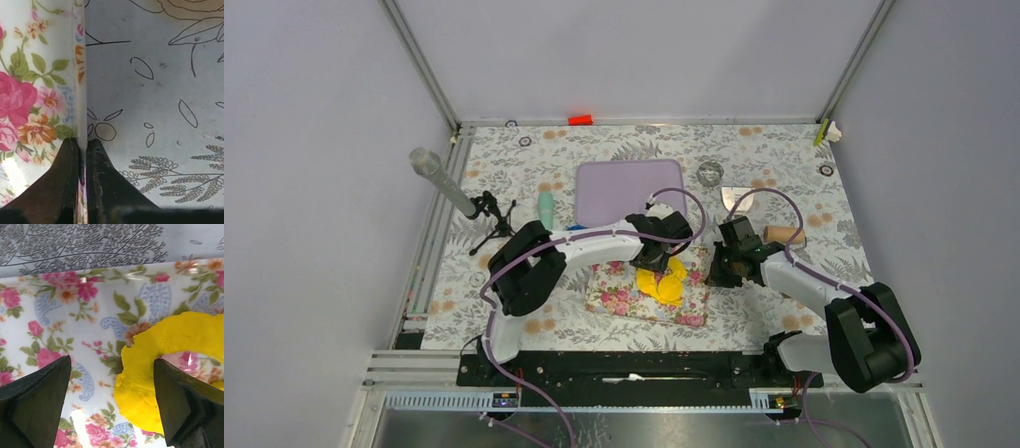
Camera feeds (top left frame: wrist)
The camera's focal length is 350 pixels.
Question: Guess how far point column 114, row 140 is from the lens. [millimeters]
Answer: 150 millimeters

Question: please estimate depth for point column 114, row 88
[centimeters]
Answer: 13.7 centimeters

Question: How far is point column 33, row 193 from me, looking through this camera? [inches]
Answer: 3.5 inches

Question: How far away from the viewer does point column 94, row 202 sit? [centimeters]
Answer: 8.5 centimeters

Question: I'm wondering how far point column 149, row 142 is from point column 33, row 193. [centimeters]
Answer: 6.9 centimeters

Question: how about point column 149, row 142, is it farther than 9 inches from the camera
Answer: No

